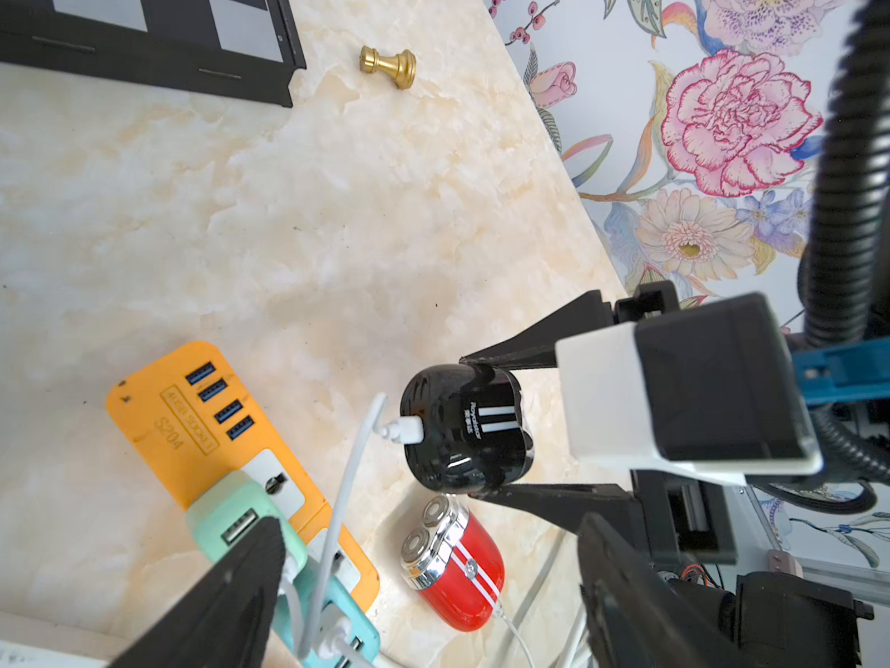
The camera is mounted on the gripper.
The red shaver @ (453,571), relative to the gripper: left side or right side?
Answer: right
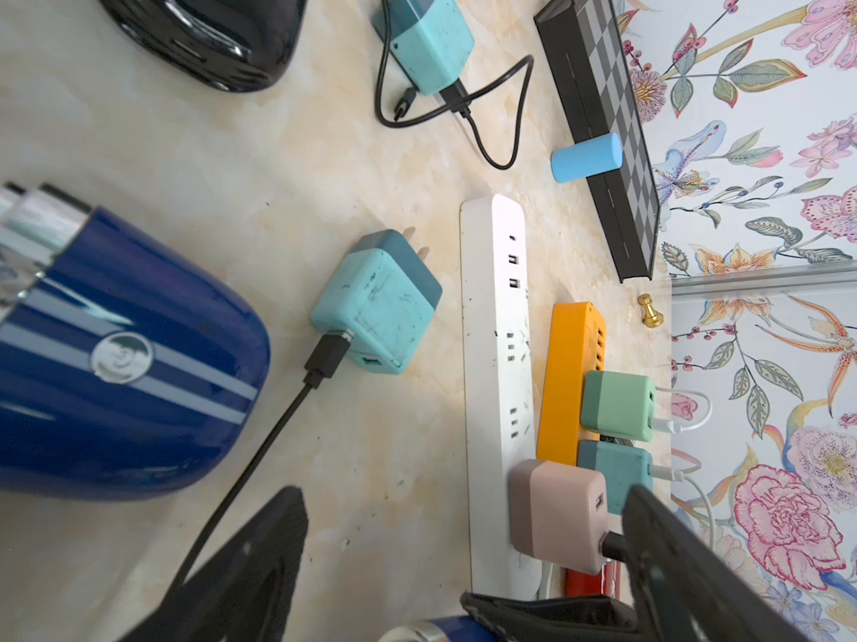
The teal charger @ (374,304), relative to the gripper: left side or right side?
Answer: left
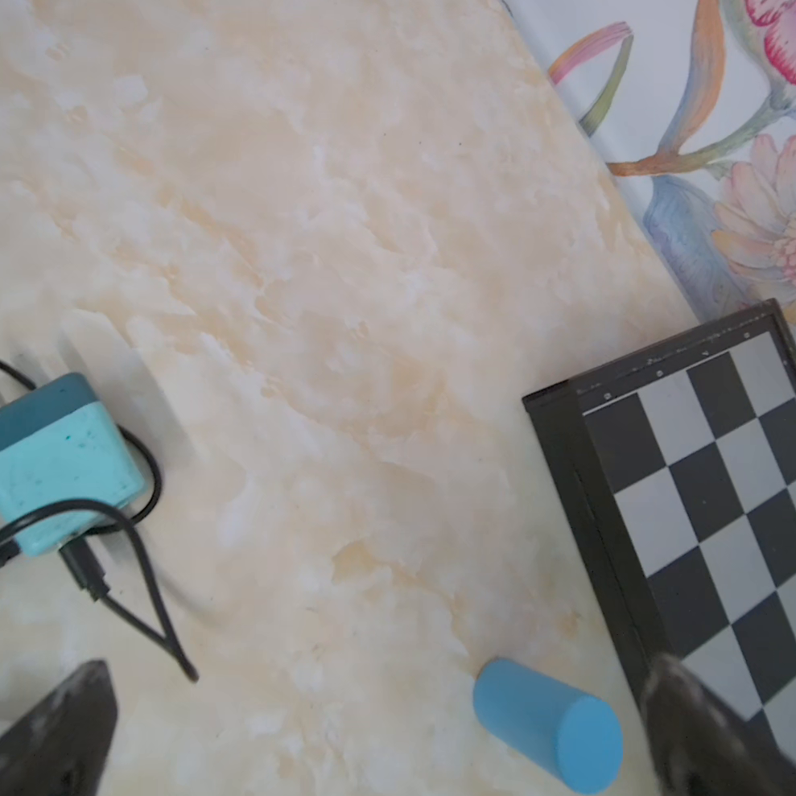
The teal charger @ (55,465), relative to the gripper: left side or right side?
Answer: left
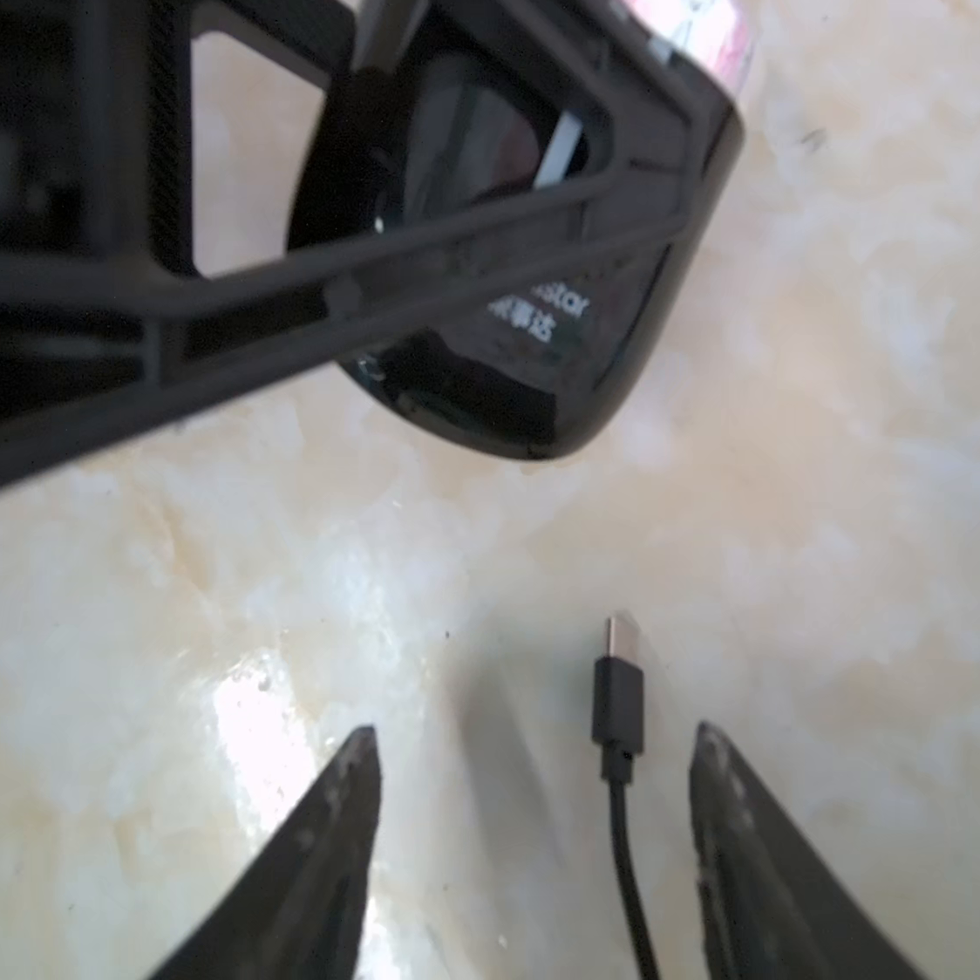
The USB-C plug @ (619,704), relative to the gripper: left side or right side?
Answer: right
